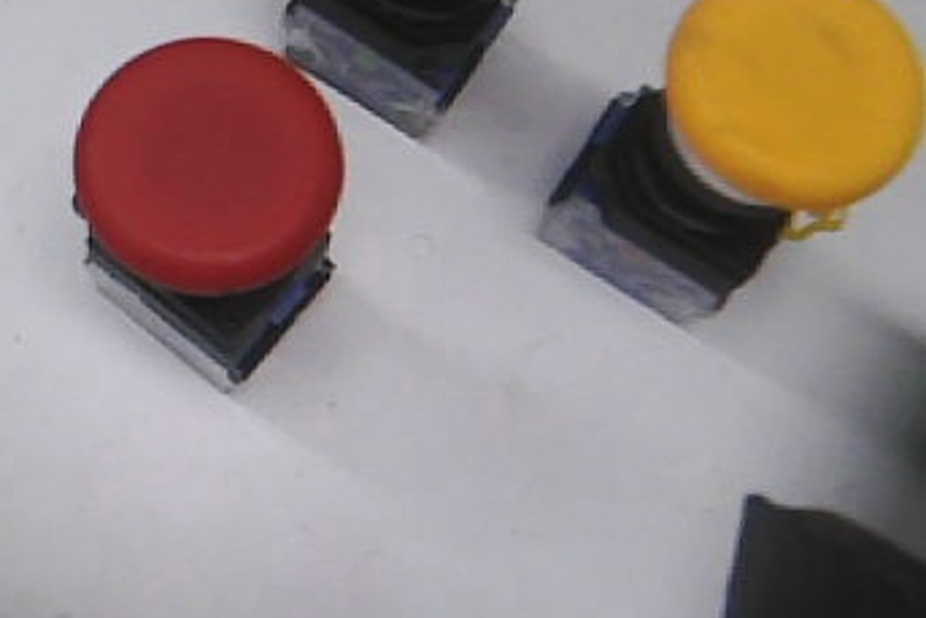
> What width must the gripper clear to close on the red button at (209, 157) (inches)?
Approximately 1.5 in.
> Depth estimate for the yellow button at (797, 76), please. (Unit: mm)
Roughly 194 mm.
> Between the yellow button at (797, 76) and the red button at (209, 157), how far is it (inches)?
I get 3.4 in.
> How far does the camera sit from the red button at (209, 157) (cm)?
18.5 cm, roughly.
